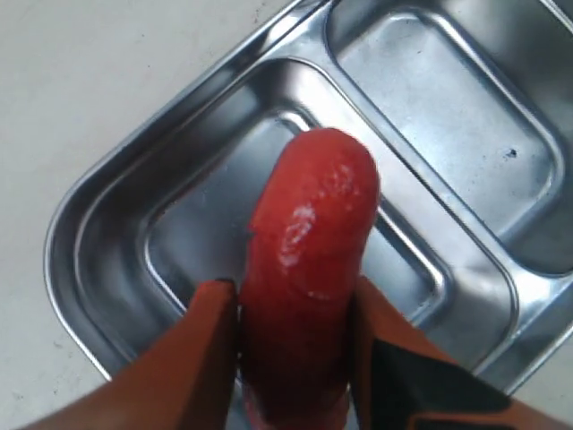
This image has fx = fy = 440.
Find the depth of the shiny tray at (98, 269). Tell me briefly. I'd say 16.4 cm.
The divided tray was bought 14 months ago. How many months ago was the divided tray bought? 14 months ago
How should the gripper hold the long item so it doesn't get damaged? Grip it gently around the middle and avoid squeezing hard.
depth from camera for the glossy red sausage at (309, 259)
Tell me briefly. Estimated at 9.3 cm.
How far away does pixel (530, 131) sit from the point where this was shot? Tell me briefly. It's 22.1 cm away.
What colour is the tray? The tray is silver.
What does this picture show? A glossy red sausage-shaped object is held by a gripper above a metal tray with divided compartments.
